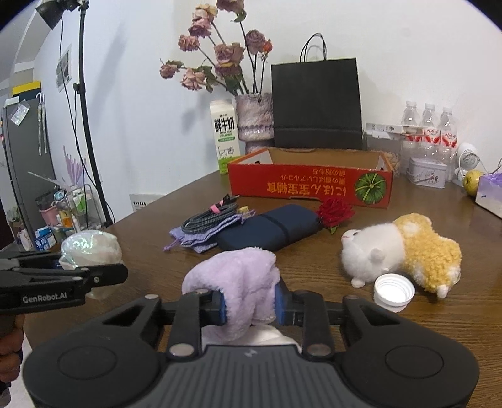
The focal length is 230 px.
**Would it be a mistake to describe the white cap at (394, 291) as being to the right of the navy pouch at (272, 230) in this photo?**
No.

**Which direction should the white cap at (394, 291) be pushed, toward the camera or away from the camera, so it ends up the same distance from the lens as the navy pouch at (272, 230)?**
Away from the camera.

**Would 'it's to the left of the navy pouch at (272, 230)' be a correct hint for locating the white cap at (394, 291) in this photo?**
No.

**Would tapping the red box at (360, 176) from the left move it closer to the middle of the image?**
No.

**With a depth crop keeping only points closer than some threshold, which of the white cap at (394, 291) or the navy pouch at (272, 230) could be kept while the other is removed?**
The white cap.

